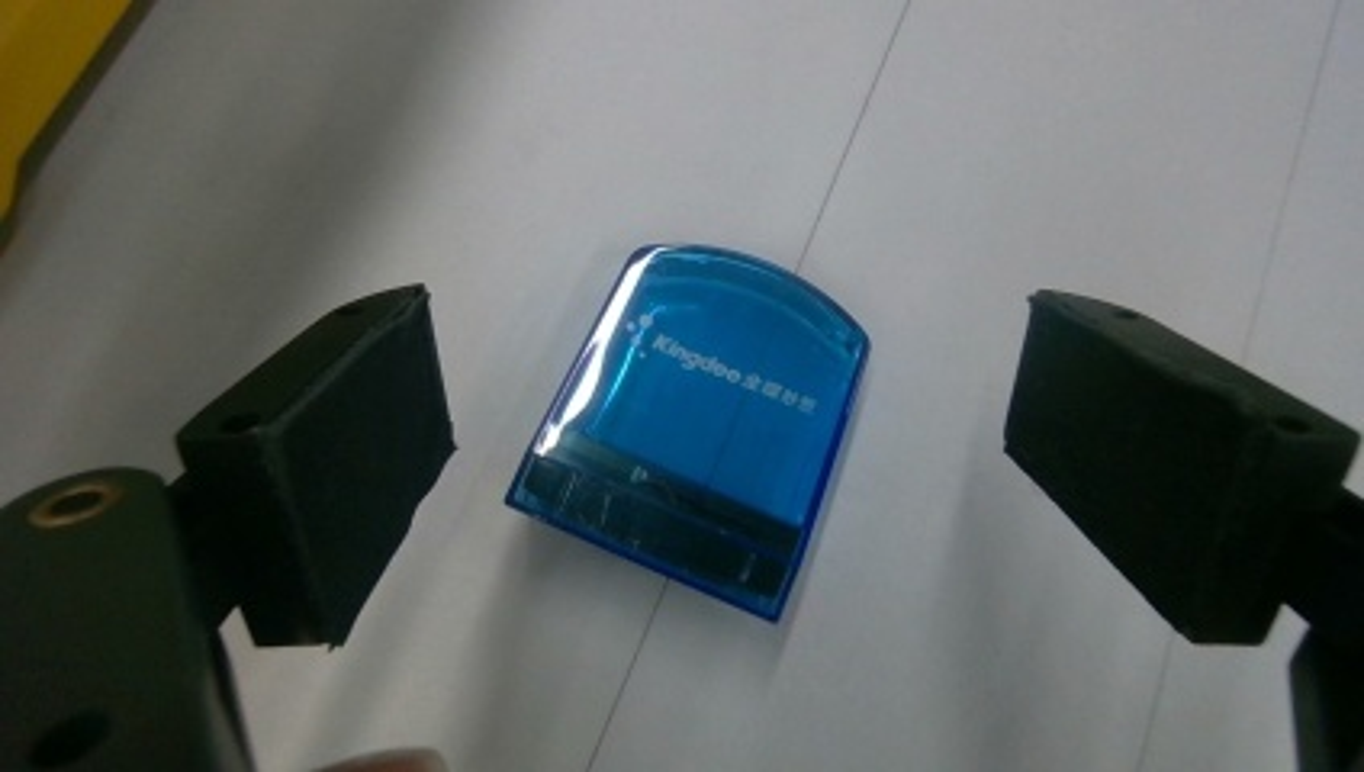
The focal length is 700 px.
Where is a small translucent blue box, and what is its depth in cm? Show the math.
Pixel: (683, 448)
Opposite edges: (641, 560), (770, 265)
Size in the image = √((770 - 641)² + (560 - 265)²) = 322 px
Actual size ≈ 5.8 cm
Distance = focal length · actual size / size in the image = 700 · 5.8 / 322 = 12.6 cm
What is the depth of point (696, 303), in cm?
12.8
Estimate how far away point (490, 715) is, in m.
0.129
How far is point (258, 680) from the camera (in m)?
0.130
